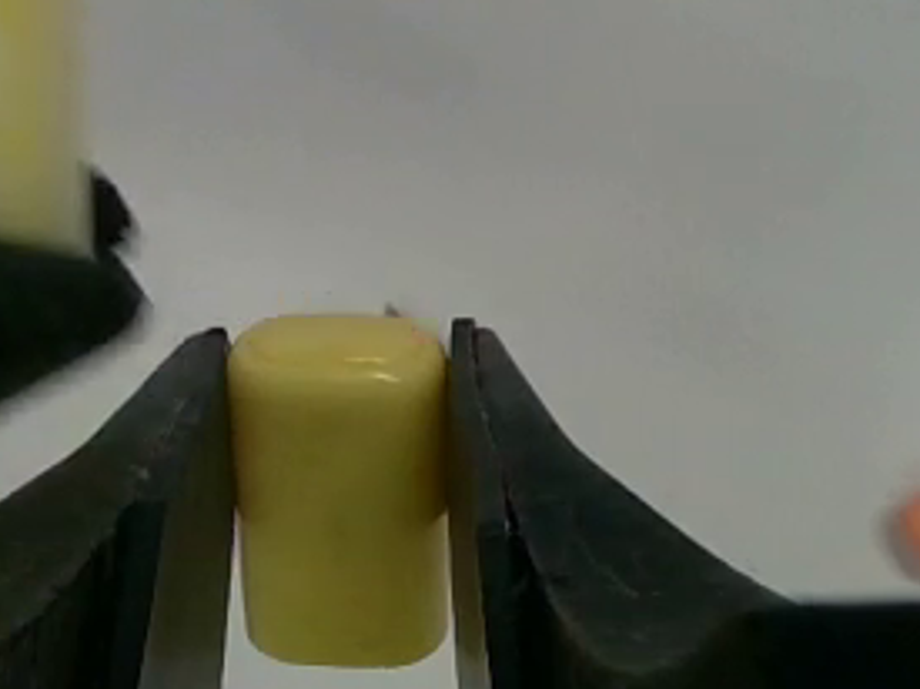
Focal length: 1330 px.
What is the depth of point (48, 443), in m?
0.507
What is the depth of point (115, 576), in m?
0.086
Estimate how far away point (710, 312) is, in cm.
45.0
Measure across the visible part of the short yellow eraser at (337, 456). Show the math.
Actual size: about 4.0 cm
Edge pixels: (335, 315), (340, 663)
Apparent size = sqrt((340 - 335)^2 + (663 - 315)^2) = 348 px
